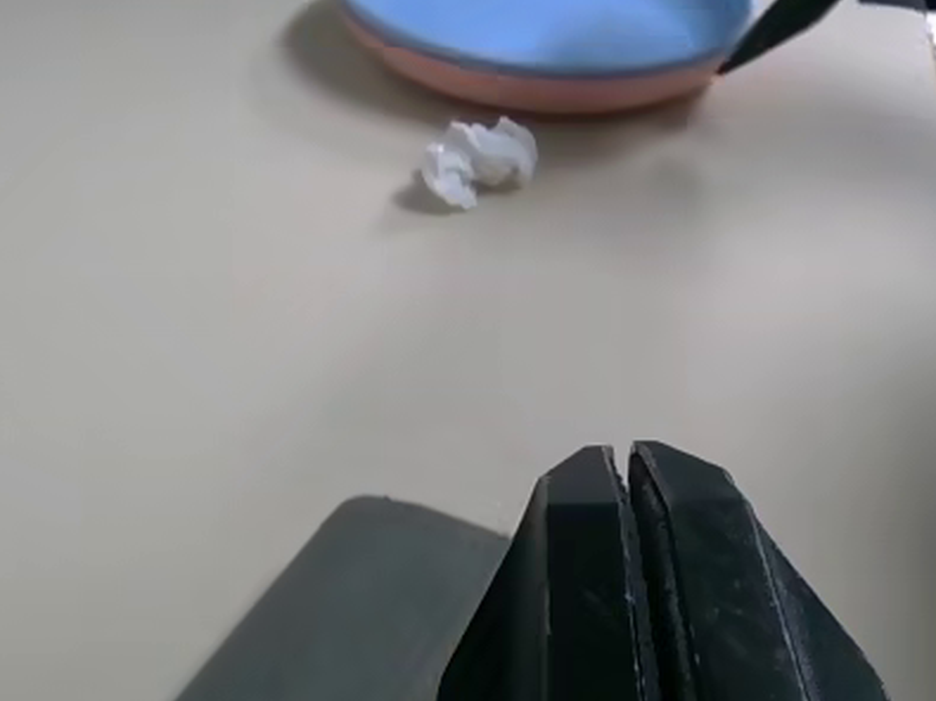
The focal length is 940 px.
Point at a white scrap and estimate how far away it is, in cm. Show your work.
Pixel: (475, 157)
Opposite edges: (463, 124), (489, 185)
Size in pixels = √((489 − 463)² + (185 − 124)²) = 66 px
True size ≈ 2.3 cm
Depth = focal length × true size ÷ size in pixels = 940 × 2.3 ÷ 66 = 32.8 cm
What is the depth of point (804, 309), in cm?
30.5
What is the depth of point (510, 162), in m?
0.339
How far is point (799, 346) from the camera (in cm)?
29.0
